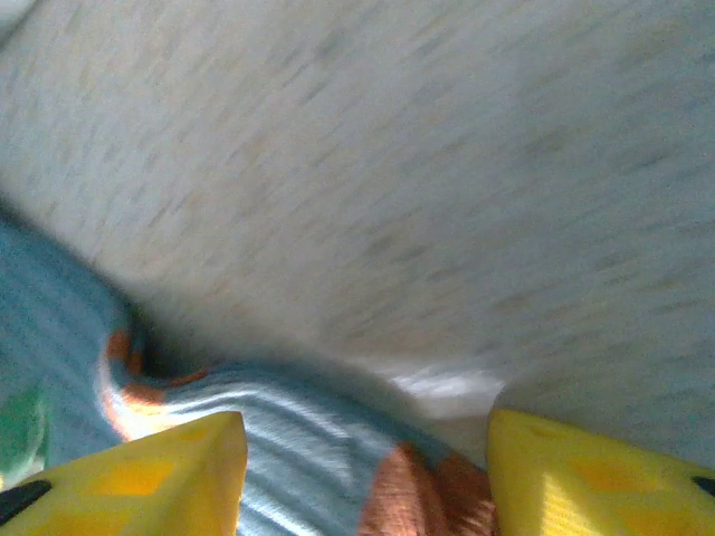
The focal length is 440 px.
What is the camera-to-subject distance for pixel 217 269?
113 millimetres

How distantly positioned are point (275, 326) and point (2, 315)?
110 millimetres

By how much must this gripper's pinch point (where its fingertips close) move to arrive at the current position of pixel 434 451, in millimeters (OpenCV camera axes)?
(15, 6, 5)

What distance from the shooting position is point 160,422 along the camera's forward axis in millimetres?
119

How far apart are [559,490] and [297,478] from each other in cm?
6.5

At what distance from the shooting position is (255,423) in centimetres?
10.9

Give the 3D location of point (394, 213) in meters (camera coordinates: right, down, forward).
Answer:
(0.007, -0.011, 0.086)

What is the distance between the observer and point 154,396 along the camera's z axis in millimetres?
119

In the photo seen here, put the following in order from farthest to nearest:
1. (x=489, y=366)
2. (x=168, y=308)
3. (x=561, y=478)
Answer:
1. (x=168, y=308)
2. (x=489, y=366)
3. (x=561, y=478)

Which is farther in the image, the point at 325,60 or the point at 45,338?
the point at 45,338

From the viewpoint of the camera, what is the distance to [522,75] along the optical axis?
6.8cm

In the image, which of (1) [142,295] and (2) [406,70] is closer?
(2) [406,70]

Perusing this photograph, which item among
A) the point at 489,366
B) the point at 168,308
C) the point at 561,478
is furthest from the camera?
the point at 168,308

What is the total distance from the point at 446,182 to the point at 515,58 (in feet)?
0.073

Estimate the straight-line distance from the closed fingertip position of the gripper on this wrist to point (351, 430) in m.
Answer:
0.009

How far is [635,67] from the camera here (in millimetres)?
62

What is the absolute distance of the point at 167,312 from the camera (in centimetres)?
12.8

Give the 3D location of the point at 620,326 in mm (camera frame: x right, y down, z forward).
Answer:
(45, 9, 74)

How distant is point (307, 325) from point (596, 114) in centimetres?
7.2

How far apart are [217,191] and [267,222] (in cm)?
1.5

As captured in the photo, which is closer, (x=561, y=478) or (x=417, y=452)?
(x=561, y=478)

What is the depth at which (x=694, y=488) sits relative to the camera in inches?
2.38

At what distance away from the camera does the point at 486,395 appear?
0.295 feet

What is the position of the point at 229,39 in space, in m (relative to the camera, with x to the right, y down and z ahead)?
(-0.027, -0.048, 0.089)

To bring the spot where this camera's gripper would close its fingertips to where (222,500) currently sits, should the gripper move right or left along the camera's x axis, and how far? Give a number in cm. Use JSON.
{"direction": "left", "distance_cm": 2.6}

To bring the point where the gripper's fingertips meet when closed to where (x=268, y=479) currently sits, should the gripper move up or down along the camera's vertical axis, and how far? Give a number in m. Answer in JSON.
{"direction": "down", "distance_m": 0.017}

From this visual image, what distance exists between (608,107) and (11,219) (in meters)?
0.179
